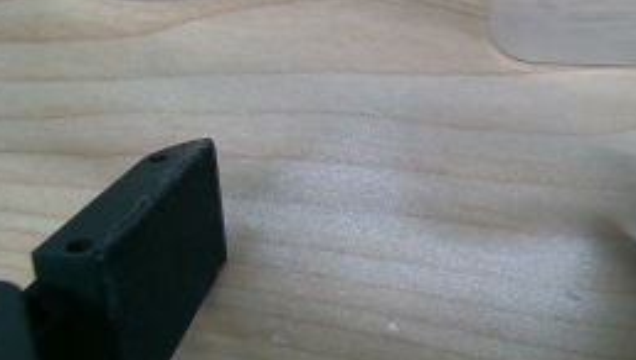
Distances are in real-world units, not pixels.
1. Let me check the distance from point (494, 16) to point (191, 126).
74 millimetres
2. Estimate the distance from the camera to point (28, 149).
121 millimetres
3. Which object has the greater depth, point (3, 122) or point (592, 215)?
point (3, 122)
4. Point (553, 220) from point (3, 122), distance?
118 millimetres
